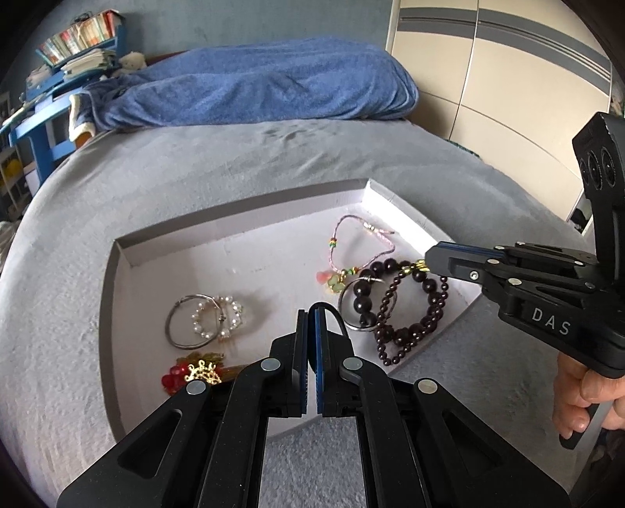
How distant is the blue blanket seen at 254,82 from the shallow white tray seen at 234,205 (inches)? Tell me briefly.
I get 28 inches.
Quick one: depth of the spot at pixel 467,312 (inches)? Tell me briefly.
Looks like 7 inches.
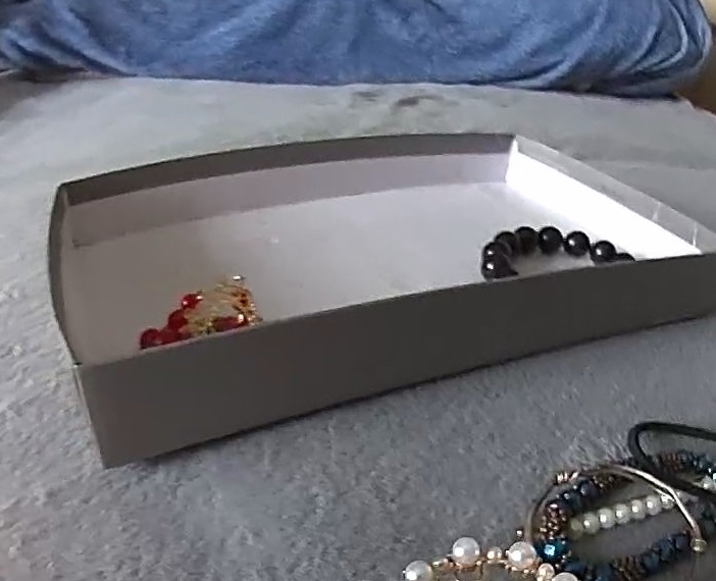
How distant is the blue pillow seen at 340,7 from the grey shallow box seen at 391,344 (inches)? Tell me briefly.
I get 35 inches.
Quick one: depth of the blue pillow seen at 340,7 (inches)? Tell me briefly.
Looks like 37 inches.
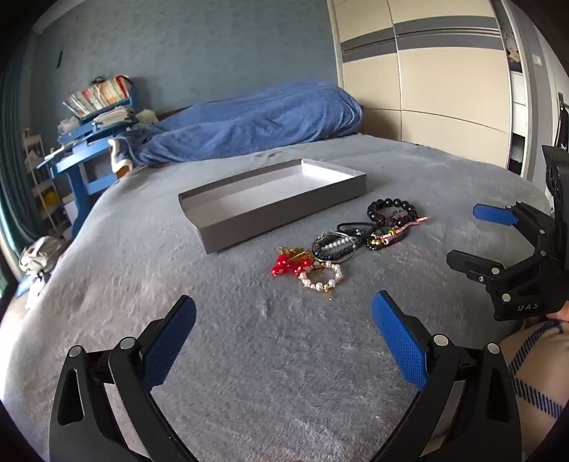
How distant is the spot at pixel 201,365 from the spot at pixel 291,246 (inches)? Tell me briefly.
I get 6 inches.
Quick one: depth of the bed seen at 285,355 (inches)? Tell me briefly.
Looks like 5 inches.
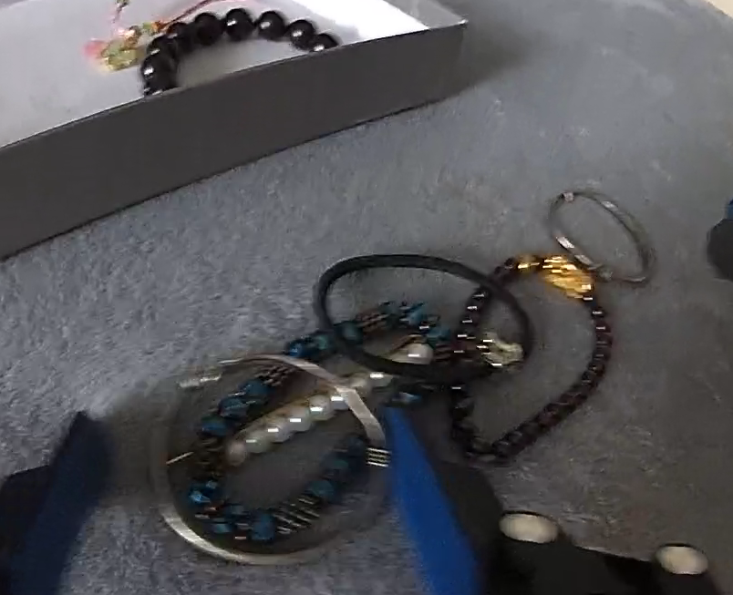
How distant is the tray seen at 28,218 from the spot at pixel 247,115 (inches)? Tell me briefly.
I get 3 inches.
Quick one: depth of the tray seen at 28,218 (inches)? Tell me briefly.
Looks like 5 inches.
